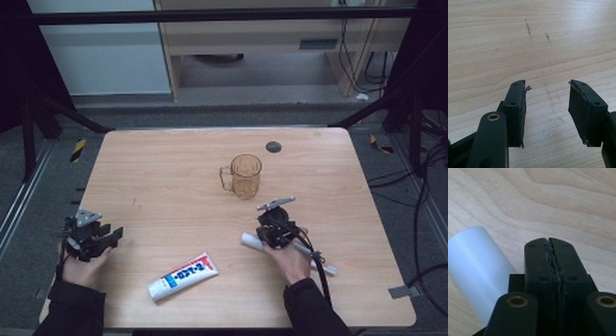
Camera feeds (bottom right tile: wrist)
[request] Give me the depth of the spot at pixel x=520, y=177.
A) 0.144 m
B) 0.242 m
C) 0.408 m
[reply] A)
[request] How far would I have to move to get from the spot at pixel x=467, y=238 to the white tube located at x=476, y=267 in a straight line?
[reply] 0.016 m
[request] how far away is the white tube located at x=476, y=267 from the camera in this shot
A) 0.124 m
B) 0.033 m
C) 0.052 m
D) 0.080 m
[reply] A)
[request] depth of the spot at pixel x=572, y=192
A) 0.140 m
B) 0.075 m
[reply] A)
